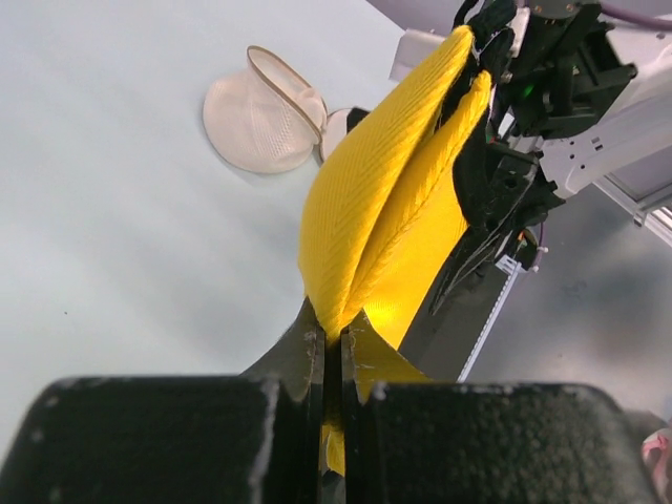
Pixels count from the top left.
Compared with the surface at (391, 99), the surface at (657, 205) is farther from the lens by 66.9cm.
The distance from the camera to the surface at (502, 98) is 30.7cm.
As far as I can tell, the surface at (111, 120) is 53.8cm from the camera.
As the crow flies, the surface at (391, 99) to the surface at (170, 351) is 43.0cm.
The z-distance from the camera to the surface at (170, 351) is 45.9cm.
The distance from the camera to the surface at (343, 210) is 10.6cm.
The surface at (646, 67) sits 32.0cm from the camera.
